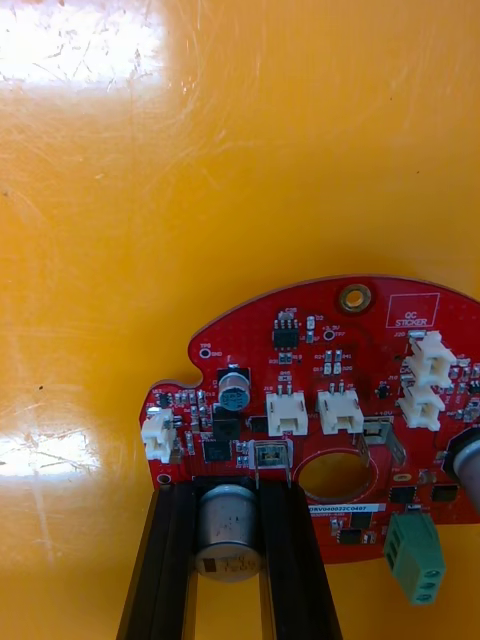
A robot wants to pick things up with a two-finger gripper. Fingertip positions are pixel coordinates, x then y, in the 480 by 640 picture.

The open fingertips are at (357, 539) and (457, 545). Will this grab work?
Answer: Yes

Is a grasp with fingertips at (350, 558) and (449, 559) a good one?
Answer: Yes

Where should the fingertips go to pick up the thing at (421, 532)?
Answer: [[350, 537], [459, 552]]

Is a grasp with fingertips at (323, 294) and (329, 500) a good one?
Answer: Yes

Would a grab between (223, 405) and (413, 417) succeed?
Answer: No

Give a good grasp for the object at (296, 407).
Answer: [[305, 482], [338, 325]]

